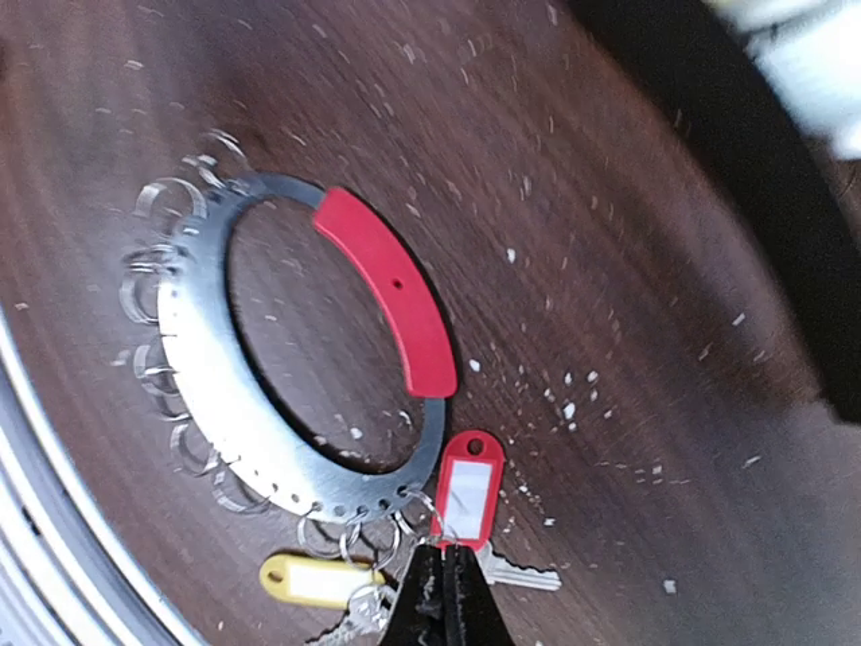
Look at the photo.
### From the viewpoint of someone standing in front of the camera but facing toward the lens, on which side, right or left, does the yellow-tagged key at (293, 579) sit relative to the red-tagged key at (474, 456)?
right

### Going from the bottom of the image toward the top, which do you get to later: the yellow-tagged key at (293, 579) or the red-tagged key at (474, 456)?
the red-tagged key

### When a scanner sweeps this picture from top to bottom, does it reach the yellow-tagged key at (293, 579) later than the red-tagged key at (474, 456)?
yes

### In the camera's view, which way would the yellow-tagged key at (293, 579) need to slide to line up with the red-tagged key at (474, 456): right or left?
right

